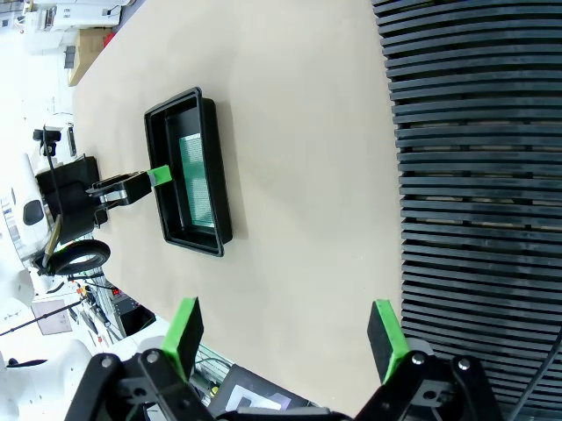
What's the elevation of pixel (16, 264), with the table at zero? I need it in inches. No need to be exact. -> Around 10 in
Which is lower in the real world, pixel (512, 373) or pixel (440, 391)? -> Pixel (512, 373)
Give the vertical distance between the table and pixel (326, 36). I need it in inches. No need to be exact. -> Around 0 in
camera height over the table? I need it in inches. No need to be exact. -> Around 9 in
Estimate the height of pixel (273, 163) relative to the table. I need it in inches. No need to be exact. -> Around 0 in
